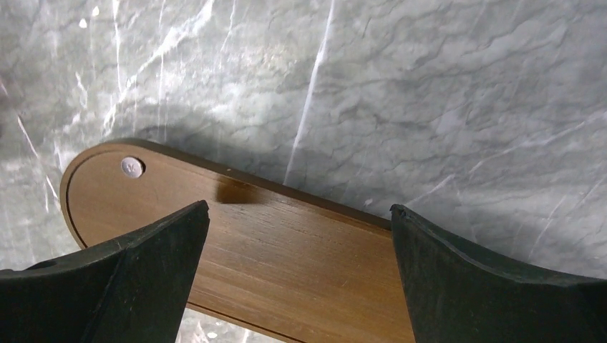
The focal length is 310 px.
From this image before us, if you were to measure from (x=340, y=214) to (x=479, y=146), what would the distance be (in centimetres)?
7.7

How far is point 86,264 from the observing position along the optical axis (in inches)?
2.83

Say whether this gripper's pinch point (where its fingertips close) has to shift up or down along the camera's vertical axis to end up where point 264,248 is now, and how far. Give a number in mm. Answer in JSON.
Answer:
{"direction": "down", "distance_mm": 24}

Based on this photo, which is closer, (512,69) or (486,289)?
(486,289)

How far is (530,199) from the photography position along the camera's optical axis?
161 millimetres

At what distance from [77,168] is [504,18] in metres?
0.224

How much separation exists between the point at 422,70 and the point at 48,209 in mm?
260

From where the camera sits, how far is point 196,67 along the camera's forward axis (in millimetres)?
161

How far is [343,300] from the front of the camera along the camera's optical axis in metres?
0.176

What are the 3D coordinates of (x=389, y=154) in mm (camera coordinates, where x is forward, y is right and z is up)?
(163, 42, 8)

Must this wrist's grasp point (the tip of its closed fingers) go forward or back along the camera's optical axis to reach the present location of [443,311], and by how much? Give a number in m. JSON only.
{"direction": "back", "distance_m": 0.060}

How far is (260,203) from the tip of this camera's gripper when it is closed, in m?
0.022

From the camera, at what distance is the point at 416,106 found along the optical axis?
0.152 m

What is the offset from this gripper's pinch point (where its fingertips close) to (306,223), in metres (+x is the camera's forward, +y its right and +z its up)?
(0.011, 0.004, -0.009)

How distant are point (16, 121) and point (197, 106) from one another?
0.408ft

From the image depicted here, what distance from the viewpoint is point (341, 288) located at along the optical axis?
0.173 meters

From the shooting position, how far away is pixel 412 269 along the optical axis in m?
0.116

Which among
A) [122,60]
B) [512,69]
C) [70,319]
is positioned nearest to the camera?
[70,319]

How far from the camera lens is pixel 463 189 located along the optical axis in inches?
6.46

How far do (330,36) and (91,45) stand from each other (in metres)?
0.129

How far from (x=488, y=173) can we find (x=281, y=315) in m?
0.143

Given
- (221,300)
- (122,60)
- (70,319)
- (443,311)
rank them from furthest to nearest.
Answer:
1. (221,300)
2. (122,60)
3. (443,311)
4. (70,319)

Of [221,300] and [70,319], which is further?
[221,300]

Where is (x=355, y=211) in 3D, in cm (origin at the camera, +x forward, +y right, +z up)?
(16.6, 2.5, -2.2)

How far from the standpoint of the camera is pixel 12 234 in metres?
0.234

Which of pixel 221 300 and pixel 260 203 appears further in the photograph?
pixel 221 300

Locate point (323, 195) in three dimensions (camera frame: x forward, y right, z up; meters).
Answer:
(0.179, 0.008, -0.015)
